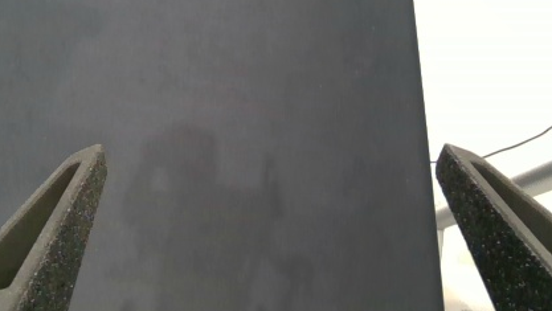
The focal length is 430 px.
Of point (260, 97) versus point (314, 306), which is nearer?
point (314, 306)

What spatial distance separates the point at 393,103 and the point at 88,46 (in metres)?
0.300

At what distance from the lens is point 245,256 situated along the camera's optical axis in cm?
34.6

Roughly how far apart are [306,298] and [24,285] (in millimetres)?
299

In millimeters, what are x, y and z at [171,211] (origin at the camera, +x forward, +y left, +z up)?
(343, 86, -46)

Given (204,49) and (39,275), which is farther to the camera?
(204,49)

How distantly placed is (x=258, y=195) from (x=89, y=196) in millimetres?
268

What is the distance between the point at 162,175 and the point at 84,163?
25.1cm

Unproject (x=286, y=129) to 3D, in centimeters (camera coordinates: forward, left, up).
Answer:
(40.3, -0.9, 2.4)

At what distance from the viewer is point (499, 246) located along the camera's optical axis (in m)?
0.098

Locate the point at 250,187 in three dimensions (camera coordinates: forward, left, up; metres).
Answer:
(0.370, 0.023, -0.028)

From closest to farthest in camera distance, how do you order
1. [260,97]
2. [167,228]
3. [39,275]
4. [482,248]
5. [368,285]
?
[39,275]
[482,248]
[167,228]
[368,285]
[260,97]

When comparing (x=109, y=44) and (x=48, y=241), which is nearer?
(x=48, y=241)

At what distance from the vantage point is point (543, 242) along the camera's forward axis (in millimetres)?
95

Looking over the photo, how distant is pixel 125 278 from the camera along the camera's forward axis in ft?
1.025

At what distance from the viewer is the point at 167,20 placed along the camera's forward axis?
1.360 ft

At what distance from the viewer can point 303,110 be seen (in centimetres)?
41.6

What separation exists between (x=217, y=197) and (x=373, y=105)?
0.188 metres

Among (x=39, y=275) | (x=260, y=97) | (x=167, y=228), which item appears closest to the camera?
(x=39, y=275)

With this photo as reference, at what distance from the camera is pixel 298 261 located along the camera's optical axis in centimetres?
35.6

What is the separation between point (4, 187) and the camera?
31.2 centimetres

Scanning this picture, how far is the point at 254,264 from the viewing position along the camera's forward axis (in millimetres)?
345

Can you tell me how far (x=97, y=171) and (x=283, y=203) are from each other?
0.887 ft
